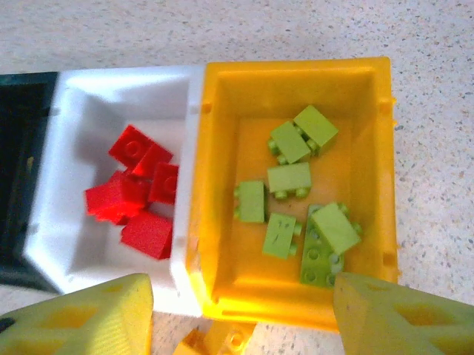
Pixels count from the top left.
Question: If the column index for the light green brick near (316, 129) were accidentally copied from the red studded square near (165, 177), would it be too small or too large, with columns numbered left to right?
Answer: too small

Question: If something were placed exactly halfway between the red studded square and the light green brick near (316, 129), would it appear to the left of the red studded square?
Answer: no

